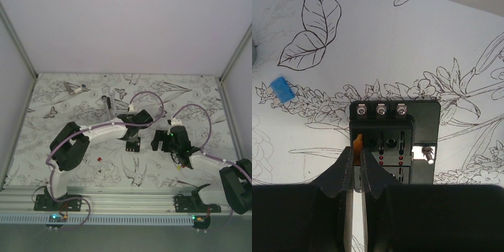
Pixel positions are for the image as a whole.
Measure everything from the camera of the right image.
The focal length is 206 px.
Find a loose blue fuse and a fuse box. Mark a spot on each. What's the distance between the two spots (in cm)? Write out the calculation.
Loose blue fuse: pixel (282, 89), depth ≈ 16.5 cm
Fuse box: pixel (394, 137), depth ≈ 15.2 cm
Gap across the image ≈ 9.6 cm
Depth gap = 16.5 − 15.2 = 1.3 cm
Total distance = √(gap across the image² + depth gap²) = √(9.6² + 1.3²) = 9.7 cm
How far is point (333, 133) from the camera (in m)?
0.178
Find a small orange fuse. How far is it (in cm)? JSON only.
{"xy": [358, 143], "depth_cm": 14.8}
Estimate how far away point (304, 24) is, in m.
0.150
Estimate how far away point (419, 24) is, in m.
0.143
